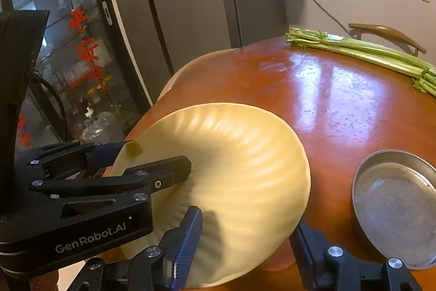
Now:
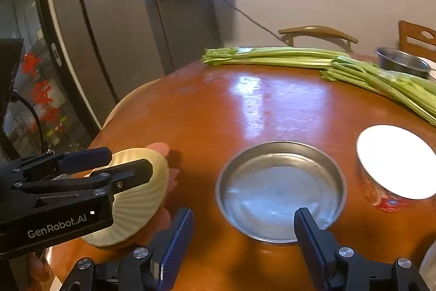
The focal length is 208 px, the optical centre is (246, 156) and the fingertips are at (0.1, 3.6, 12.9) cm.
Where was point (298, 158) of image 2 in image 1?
[414, 174]
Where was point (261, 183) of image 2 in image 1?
[383, 196]
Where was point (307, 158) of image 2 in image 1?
[423, 176]
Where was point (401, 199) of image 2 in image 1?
out of view
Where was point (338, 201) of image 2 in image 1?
out of view
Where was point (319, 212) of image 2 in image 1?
[433, 237]
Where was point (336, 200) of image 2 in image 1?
out of view
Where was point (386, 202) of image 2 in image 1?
out of view
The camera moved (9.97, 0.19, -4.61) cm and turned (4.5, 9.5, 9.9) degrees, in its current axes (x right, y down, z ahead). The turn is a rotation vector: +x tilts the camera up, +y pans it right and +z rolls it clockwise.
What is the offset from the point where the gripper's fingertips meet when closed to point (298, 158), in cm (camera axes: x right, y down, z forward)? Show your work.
Match in image 1: (414, 174)
Lens distortion: too large to triangulate
Depth by eye ≈ 25.8 cm
Right of the camera ≈ 6.6 cm
Down from the camera ≈ 0.2 cm
From the fingertips = (right, down, depth) - fingertips = (6.6, 0.2, 25.8) - (0.1, 3.6, 12.9) = (6.5, -3.4, 12.9) cm
Between the fingers? no
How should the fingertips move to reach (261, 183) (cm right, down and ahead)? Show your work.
Match in image 1: (383, 196)
Lens distortion: too large to triangulate
Depth by eye ≈ 24.3 cm
Right of the camera = (x - centre x) · depth / focal length = (261 - 246) · 24.3 / 208 = 1.8 cm
Down from the camera = (y - centre y) · depth / focal length = (183 - 156) · 24.3 / 208 = 3.2 cm
From the fingertips = (right, down, depth) - fingertips = (1.8, 3.2, 24.3) - (0.1, 3.6, 12.9) = (1.7, -0.4, 11.4) cm
Between the fingers? no
